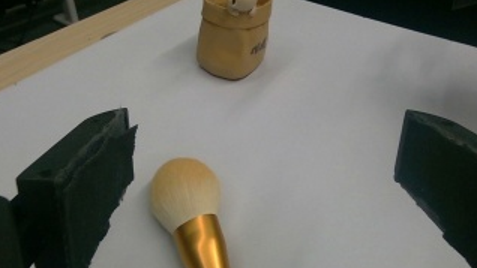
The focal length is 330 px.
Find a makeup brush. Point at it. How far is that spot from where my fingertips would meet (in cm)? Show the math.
Where the fingertips would meet: pixel (263, 126), depth: about 11.4 cm
Makeup brush: pixel (189, 220), depth: about 19.9 cm
Ahead = object depth - fingertip depth = 19.9 - 11.4 = 8.5 cm
Right of the fingertips: about -3.8 cm
Down from the fingertips: about 6.4 cm
Total distance = sqrt(ahead^2 + right^2 + down^2) = sqrt(8.5^2 + (-3.8)^2 + 6.4^2) = 11.3 cm
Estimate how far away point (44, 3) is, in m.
1.98
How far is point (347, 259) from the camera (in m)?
0.21
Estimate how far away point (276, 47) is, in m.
0.41
